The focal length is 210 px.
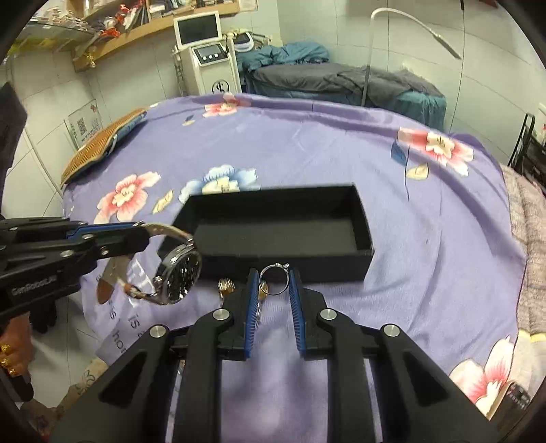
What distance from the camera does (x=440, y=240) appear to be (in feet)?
0.568

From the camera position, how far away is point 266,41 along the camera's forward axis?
1.842 m

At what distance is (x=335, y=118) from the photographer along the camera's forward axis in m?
0.409

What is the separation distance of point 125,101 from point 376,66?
6.965 feet

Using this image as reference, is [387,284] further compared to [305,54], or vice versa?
[305,54]

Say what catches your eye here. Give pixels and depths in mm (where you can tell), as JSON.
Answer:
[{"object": "thin silver ring", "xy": [274, 280]}, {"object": "purple flowered bedspread", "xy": [341, 164], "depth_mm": 315}, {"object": "empty black rectangular tray", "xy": [362, 225], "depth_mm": 181}]

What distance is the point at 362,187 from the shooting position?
10.50 inches

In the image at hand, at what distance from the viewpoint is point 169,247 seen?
0.653ft

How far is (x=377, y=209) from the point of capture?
23.1 centimetres

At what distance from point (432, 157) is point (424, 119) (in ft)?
2.197

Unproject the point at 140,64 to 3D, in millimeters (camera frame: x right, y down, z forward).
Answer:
(-1147, -1358, 1168)

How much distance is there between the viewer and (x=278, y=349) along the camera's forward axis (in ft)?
0.467

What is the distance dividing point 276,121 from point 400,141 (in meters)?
0.291

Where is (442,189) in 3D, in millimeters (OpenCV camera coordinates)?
(246, -45, 227)

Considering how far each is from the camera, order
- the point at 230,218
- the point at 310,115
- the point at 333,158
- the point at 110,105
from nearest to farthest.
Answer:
the point at 230,218 < the point at 333,158 < the point at 310,115 < the point at 110,105

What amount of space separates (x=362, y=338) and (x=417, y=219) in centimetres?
20.0

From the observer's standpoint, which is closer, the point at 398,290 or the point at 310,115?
the point at 398,290

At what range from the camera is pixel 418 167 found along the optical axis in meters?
0.268
